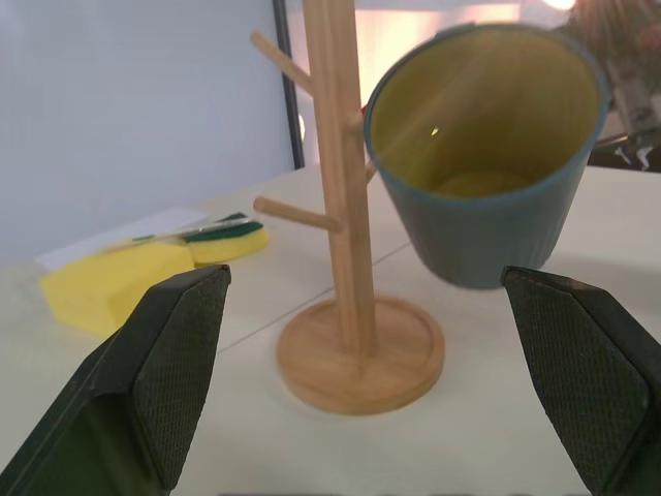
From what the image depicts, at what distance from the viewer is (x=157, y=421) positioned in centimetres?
6.3

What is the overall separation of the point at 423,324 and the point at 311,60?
21.1 centimetres

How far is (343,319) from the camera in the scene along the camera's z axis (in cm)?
30.6

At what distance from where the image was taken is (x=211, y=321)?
86mm

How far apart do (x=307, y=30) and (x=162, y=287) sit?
194 millimetres

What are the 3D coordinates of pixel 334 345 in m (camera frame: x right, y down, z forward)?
(0.003, 0.073, 0.312)

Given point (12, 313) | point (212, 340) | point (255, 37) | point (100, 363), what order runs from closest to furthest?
point (100, 363) → point (212, 340) → point (255, 37) → point (12, 313)

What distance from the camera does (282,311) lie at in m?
0.380

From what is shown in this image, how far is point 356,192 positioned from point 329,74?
0.070 m

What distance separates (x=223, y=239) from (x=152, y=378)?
45.8 centimetres

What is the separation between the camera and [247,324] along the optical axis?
1.199 ft

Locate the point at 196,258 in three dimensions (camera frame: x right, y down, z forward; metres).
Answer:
(-0.159, 0.011, 0.484)

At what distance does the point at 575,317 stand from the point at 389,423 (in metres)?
0.208

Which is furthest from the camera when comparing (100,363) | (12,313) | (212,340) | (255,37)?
(12,313)

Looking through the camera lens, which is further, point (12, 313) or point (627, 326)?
point (12, 313)

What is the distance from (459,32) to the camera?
163mm

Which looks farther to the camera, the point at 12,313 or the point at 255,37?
the point at 12,313

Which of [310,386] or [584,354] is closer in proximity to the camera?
[584,354]

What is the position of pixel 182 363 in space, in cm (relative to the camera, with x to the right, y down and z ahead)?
(-2.6, 2.0, 7.1)

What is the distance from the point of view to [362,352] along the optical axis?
0.302 metres

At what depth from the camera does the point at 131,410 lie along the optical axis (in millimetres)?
58

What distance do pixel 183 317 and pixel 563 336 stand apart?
0.232 ft

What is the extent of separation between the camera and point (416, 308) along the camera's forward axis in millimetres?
340
